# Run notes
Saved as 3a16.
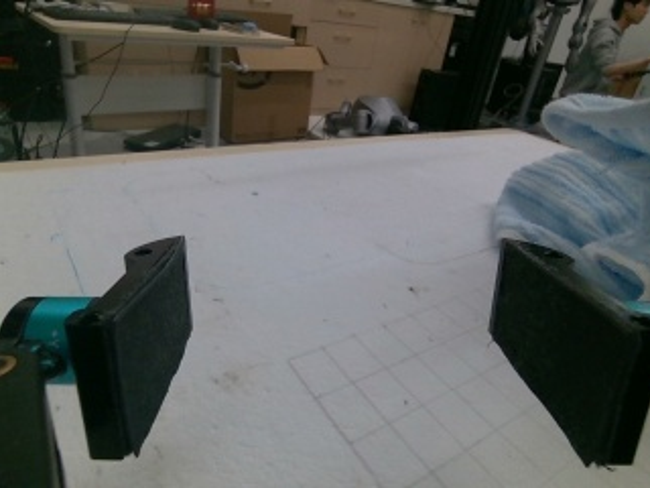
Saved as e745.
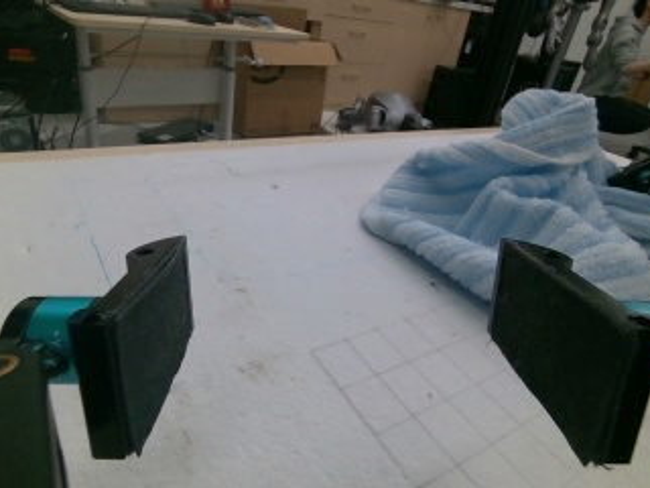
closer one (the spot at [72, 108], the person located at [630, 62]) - The spot at [72, 108].
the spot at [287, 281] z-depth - 248 mm.
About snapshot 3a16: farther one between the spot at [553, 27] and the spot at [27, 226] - The spot at [553, 27].
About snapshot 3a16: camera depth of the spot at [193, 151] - 425 mm.
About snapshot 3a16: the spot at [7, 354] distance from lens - 60 mm.
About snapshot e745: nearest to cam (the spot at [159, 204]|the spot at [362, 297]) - The spot at [362, 297].
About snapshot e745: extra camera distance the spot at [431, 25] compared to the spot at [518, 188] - 2770 mm.
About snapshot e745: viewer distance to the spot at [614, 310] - 73 mm.
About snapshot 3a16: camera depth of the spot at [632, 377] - 67 mm.
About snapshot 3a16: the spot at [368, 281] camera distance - 269 mm.
